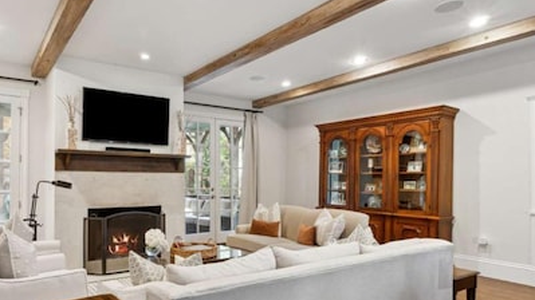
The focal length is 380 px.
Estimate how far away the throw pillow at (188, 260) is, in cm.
216.9
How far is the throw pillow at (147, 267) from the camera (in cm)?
214.8
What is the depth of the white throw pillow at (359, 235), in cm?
299.6
